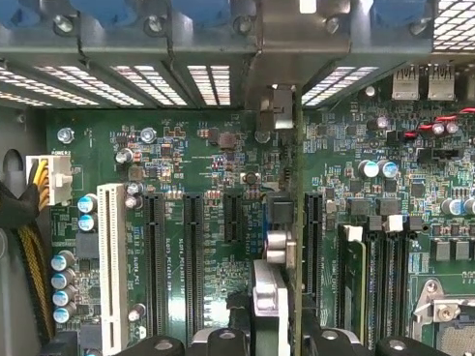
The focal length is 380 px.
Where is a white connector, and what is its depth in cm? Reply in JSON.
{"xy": [60, 172], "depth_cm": 18.1}
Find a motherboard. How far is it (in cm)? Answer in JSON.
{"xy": [428, 237], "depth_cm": 20.6}
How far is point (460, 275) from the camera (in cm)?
20.7
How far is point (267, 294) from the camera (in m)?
0.122
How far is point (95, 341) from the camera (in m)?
0.198
